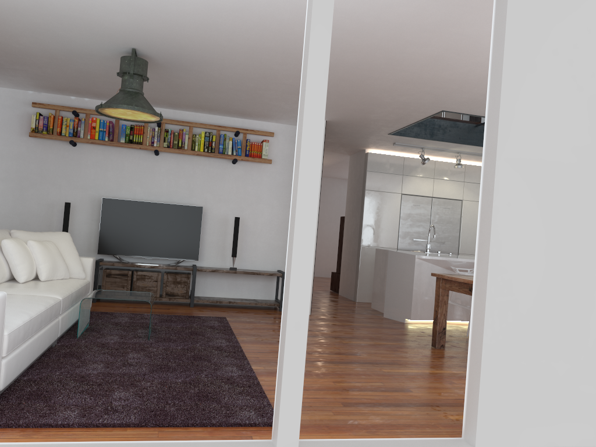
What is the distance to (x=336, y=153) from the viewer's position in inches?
364

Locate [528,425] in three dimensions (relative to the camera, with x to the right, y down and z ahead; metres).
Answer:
(1.00, 0.88, 2.24)

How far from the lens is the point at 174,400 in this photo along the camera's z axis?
2915 mm

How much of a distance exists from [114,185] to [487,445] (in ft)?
18.3

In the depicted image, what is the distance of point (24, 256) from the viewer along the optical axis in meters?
4.39

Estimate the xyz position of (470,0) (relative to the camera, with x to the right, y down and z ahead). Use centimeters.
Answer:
(105, -135, 313)

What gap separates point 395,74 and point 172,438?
3517mm

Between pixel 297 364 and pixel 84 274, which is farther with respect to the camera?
pixel 84 274

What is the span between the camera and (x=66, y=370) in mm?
3310

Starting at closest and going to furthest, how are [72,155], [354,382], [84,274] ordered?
[354,382], [84,274], [72,155]

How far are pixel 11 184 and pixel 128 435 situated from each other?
4960mm

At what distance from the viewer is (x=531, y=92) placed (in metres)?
2.25

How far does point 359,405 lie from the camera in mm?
3138

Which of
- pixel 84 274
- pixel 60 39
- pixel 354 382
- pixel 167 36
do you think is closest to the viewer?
pixel 354 382

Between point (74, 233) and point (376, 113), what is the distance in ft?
13.2

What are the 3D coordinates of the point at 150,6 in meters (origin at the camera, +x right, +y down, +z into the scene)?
(-1.02, -1.51, 3.58)

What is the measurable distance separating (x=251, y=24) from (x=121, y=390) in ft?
8.62

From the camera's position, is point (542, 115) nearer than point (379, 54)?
Yes

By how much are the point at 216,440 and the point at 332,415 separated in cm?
106

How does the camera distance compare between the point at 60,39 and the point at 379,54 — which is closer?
the point at 379,54

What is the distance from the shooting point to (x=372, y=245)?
331 inches

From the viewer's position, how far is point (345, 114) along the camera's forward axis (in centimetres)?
627

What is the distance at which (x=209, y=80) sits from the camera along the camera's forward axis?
526 cm
